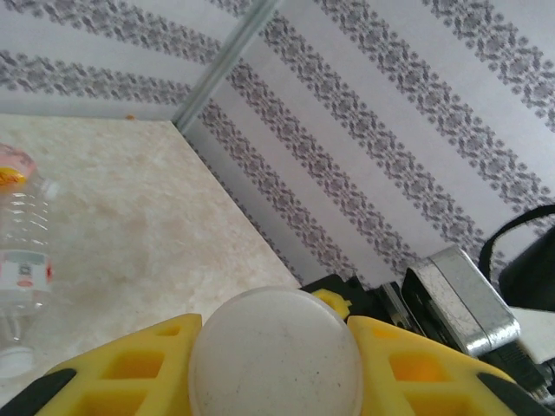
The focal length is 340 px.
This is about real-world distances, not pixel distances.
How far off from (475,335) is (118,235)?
53.4 centimetres

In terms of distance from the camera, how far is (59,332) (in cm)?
40.4

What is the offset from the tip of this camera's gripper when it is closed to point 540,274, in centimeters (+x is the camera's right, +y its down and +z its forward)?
(14.6, 0.0, 9.1)

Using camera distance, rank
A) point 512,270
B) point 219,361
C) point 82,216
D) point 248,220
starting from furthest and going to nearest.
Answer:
1. point 248,220
2. point 82,216
3. point 512,270
4. point 219,361

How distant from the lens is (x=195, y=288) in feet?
1.937

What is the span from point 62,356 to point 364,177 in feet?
2.092

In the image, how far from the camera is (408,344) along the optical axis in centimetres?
7.5

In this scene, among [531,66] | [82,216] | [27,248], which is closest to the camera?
[27,248]

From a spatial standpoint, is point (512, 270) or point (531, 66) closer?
point (512, 270)

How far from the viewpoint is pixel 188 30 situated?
708 millimetres

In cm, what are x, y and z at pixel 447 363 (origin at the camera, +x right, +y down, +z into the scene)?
(3.6, 3.2, 7.0)

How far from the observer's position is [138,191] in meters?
0.647

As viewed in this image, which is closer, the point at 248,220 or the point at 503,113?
the point at 503,113

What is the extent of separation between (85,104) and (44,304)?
432mm

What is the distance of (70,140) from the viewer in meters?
0.613

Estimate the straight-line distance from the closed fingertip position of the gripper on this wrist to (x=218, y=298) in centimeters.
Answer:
54.1

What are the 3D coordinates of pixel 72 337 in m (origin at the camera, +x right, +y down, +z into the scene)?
(-0.242, 0.154, 0.410)

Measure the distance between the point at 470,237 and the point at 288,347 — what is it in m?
0.745

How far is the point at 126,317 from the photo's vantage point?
0.471m

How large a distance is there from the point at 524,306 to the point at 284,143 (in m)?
0.691

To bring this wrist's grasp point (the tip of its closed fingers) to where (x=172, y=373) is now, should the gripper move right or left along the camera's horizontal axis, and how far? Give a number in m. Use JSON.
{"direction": "left", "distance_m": 0.020}

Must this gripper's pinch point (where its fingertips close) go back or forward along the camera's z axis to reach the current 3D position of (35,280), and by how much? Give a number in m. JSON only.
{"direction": "forward", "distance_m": 0.270}

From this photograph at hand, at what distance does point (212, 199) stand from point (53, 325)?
441mm

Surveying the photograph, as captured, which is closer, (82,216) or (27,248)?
(27,248)

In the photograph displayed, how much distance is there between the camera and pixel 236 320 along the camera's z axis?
0.260 feet

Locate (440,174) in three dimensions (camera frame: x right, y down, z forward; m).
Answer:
(0.348, -0.075, 0.699)

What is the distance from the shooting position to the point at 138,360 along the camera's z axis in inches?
2.83
